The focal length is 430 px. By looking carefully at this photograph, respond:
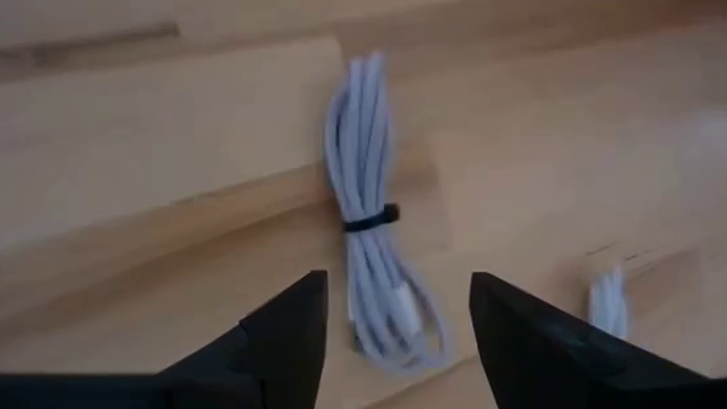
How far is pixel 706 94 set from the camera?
222 millimetres

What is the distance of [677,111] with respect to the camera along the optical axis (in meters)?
0.215

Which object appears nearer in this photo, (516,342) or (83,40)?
(516,342)

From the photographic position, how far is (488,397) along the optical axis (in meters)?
0.181

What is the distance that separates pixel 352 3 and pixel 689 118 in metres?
0.185

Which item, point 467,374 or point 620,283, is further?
point 620,283

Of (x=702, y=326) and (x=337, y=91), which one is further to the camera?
(x=702, y=326)

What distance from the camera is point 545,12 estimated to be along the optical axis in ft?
0.604

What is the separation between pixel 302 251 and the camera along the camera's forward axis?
0.500 ft

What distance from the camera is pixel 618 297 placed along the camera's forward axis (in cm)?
19.4

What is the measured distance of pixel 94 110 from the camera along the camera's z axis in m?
0.130

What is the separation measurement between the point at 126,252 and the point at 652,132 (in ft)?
0.774

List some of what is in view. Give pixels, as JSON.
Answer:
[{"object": "white cable", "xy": [366, 203]}]

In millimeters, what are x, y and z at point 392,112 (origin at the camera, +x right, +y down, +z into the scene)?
(11, -34, 163)

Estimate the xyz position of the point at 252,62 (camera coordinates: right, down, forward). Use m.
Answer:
(-0.037, -0.048, 0.145)

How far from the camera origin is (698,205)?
8.77 inches

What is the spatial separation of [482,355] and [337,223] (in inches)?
3.01

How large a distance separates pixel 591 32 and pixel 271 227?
0.548 ft
